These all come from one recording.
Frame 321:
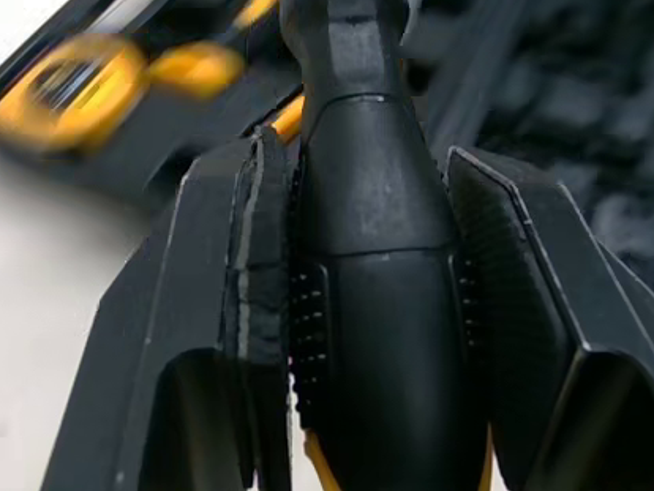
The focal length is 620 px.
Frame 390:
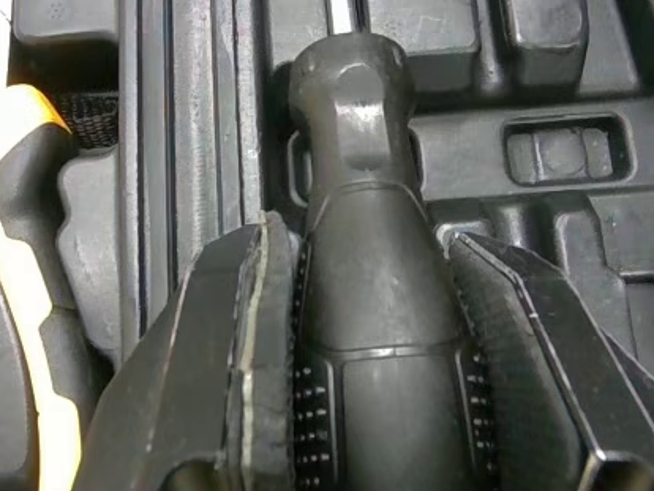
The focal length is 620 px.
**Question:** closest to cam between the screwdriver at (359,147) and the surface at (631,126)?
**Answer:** screwdriver at (359,147)

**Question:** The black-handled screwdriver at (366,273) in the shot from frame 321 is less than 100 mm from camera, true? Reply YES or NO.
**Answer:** YES.

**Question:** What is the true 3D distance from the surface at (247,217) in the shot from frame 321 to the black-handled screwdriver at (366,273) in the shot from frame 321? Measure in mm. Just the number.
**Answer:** 15

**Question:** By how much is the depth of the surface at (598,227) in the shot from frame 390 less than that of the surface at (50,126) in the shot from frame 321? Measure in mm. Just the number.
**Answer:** 133

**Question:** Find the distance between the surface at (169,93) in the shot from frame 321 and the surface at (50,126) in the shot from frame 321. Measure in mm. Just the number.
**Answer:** 49

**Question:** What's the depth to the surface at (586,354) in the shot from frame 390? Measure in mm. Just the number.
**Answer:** 64

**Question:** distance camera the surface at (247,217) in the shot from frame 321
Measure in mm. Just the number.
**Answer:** 68

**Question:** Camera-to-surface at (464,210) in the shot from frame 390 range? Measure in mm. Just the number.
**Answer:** 116

